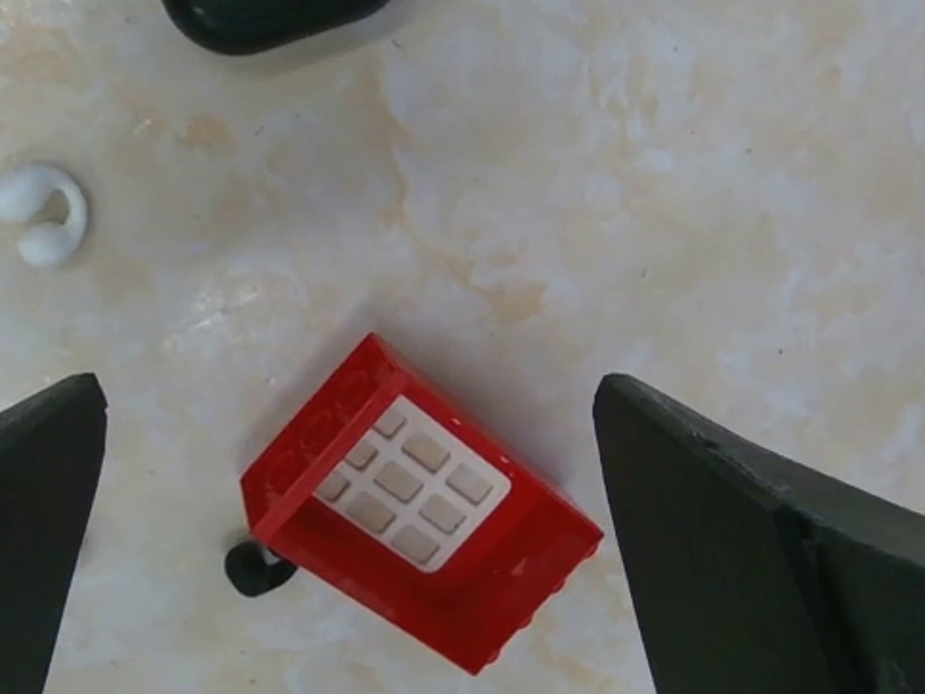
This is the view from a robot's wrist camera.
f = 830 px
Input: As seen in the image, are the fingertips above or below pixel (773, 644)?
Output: above
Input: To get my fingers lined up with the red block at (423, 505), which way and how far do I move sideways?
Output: right 2.2 centimetres
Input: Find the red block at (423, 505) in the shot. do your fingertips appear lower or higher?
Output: higher
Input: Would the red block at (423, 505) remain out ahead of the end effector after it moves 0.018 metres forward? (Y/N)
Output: Y
